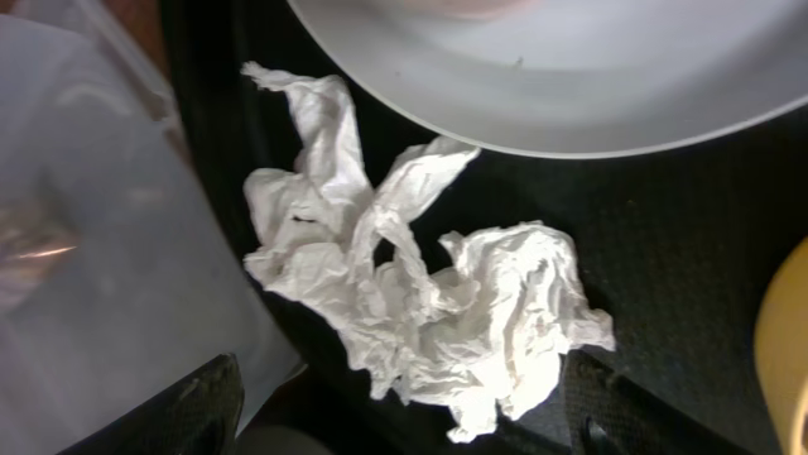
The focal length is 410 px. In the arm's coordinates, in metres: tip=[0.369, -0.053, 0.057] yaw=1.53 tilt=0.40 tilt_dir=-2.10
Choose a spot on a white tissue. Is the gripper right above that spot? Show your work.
White tissue: pixel (458, 334)
Where the gripper would land: (442, 310)
Offset right in the image ≈ 0.005 m
Offset up in the image ≈ -0.008 m
Image right, in the arm's axes = (cos(yaw), sin(yaw)) = (cos(1.53), sin(1.53)) = (0.041, 0.999)
Image up, in the arm's axes = (-sin(yaw), cos(yaw)) = (-0.999, 0.041)
Move = offset right × image right + offset up × image up = 0.005 × (0.041, 0.999) + (-0.008) × (-0.999, 0.041) = (0.008, 0.005) m
Goal = tip + move = (0.369, -0.053) + (0.008, 0.005) = (0.377, -0.048) m
Distance to move = √(0.008² + 0.005²) = 0.009 m
Lined up (within 0.02 m)? 0.009 < 0.02, so yes
